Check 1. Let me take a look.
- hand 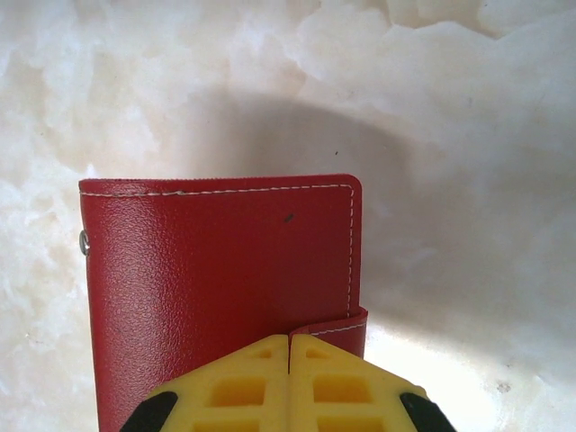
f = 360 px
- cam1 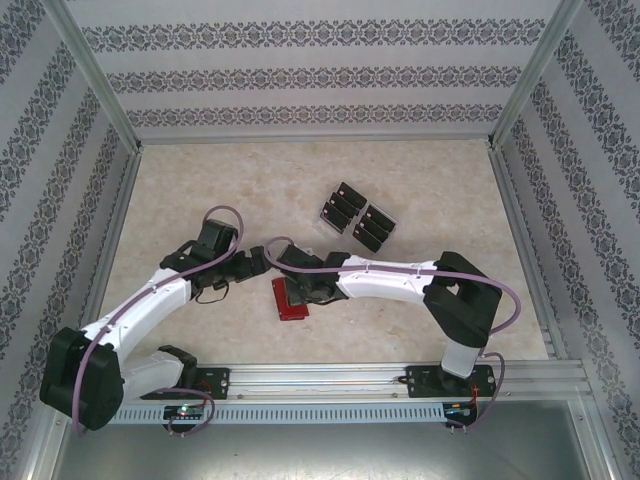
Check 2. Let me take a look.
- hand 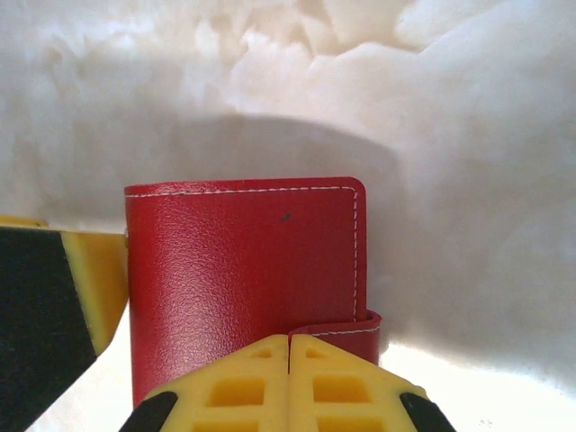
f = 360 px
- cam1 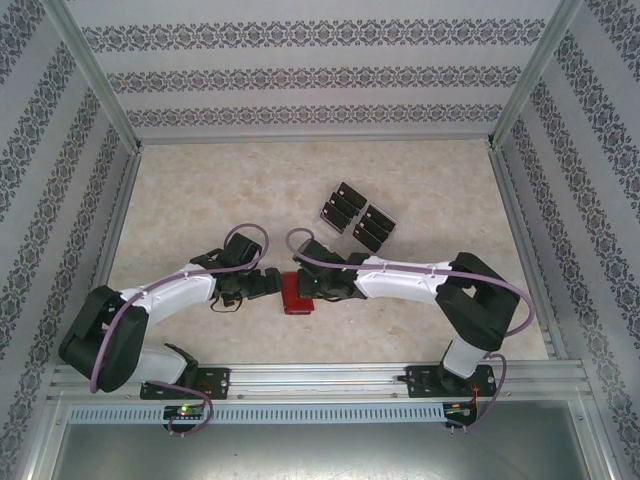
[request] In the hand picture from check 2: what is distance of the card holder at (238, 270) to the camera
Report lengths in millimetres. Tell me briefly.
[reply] Roughly 97 mm.
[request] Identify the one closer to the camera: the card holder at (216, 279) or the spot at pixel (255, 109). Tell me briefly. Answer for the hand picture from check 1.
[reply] The card holder at (216, 279), it seems.
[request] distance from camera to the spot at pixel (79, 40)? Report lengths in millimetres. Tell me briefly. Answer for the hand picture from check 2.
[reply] 164 mm.
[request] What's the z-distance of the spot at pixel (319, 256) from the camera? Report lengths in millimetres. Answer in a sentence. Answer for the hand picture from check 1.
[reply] It's 100 mm away.
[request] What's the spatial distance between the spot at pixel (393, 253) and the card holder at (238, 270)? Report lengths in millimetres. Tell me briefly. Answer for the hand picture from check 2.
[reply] Best guess: 53 mm.
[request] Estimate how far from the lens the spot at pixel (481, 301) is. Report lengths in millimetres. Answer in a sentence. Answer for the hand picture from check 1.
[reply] Its depth is about 124 mm.
